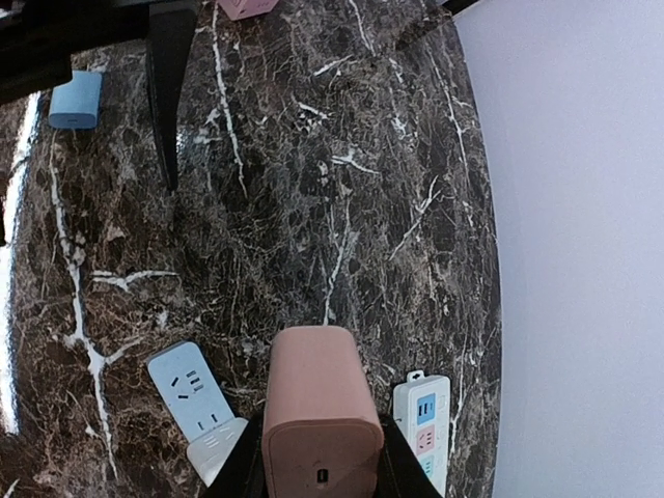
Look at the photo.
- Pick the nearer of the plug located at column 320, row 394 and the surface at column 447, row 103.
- The plug located at column 320, row 394 is in front.
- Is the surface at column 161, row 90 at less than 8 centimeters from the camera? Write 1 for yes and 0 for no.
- 0
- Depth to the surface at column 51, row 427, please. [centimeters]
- Somewhere near 19.6 centimeters.
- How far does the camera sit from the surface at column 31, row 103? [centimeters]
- Roughly 21.5 centimeters from the viewpoint.
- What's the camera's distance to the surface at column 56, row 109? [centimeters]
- Looks like 20.8 centimeters.
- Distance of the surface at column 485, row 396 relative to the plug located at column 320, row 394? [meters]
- About 0.548 meters apart.
